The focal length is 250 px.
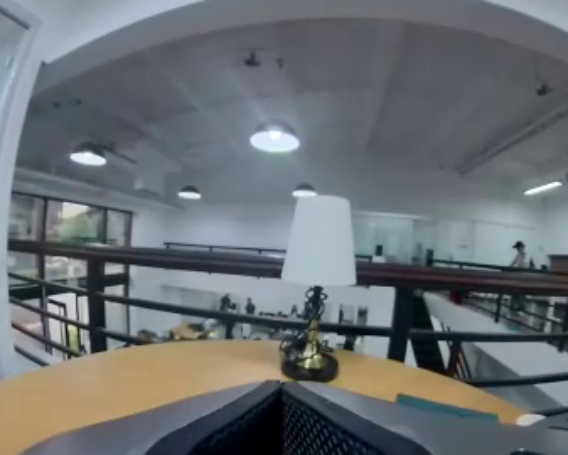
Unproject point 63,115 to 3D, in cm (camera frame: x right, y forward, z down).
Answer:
(-347.7, 319.1, -190.8)

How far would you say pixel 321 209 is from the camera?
1.548 ft

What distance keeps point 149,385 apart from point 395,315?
729mm

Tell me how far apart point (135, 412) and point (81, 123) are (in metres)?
5.015

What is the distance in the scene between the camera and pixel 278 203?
581.7 centimetres

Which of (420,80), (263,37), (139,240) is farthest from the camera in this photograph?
(139,240)

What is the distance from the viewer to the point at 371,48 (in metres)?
2.602

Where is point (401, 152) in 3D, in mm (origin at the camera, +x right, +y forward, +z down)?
(2523, 5230, -1647)

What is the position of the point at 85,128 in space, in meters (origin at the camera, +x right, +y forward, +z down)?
(-3.373, 3.635, -1.794)

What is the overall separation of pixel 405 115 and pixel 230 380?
4609 mm

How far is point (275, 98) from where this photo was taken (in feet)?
11.835

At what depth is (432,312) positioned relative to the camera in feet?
15.985

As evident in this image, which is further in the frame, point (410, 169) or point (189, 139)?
point (410, 169)

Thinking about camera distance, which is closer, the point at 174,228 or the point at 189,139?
the point at 189,139

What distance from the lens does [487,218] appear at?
16.930 ft

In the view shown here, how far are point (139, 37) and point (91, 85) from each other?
2746mm

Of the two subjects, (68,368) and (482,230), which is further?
(482,230)

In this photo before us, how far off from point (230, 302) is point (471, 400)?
5929mm

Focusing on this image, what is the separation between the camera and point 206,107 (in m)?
3.763

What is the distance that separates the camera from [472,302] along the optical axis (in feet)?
13.416

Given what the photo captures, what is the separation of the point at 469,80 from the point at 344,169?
305.9cm

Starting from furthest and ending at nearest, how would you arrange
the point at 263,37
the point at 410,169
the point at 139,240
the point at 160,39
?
the point at 139,240
the point at 410,169
the point at 263,37
the point at 160,39

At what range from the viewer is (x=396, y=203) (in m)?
5.553
